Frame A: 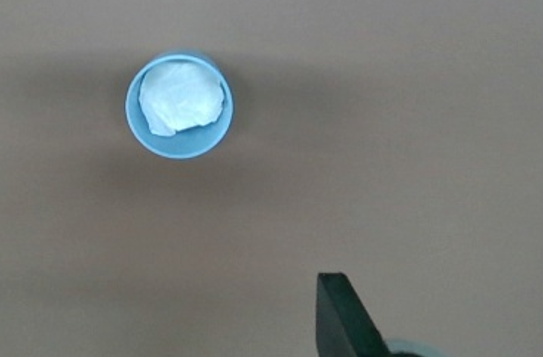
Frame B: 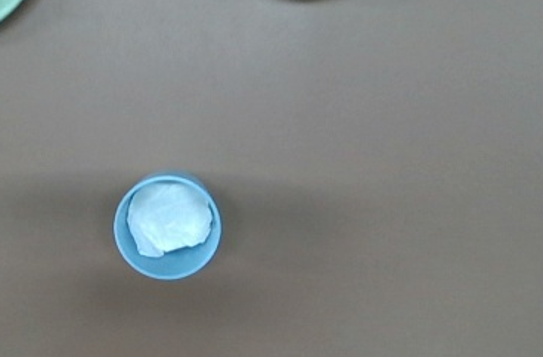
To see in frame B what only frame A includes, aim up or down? down
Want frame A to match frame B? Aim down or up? up
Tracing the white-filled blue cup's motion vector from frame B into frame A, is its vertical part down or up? up
